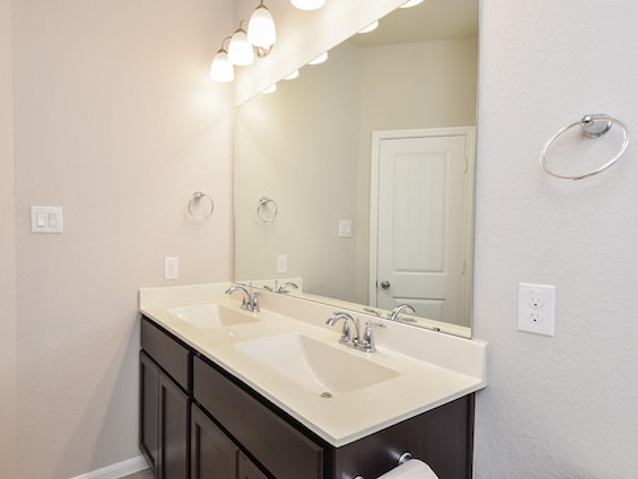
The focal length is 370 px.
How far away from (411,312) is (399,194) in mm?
406

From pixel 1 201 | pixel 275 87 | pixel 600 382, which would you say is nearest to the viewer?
pixel 600 382

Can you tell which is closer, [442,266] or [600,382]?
[600,382]

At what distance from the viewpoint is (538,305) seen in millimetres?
955

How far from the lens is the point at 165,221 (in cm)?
192

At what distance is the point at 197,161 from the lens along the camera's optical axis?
2041 millimetres

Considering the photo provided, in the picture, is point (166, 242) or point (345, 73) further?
point (166, 242)

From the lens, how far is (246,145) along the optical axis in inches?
82.2

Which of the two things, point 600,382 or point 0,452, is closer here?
point 600,382

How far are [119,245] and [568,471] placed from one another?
1892mm

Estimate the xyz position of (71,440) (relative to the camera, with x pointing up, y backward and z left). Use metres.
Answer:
(-0.98, -1.65, 1.21)

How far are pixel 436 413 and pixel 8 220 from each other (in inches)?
70.4

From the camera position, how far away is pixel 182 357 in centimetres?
138

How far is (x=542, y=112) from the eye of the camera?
957mm

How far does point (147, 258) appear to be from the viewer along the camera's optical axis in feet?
6.14

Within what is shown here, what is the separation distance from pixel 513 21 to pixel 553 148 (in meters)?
0.35

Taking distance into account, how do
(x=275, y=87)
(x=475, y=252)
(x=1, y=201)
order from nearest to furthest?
1. (x=475, y=252)
2. (x=1, y=201)
3. (x=275, y=87)

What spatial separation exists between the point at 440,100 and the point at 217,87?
141cm

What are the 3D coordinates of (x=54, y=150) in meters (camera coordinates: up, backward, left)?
(0.41, -1.59, 1.23)

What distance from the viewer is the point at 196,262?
2.05m

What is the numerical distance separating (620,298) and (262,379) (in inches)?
32.8

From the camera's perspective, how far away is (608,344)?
85cm

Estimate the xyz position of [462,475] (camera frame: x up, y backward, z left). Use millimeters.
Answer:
(-653, -1044, -389)
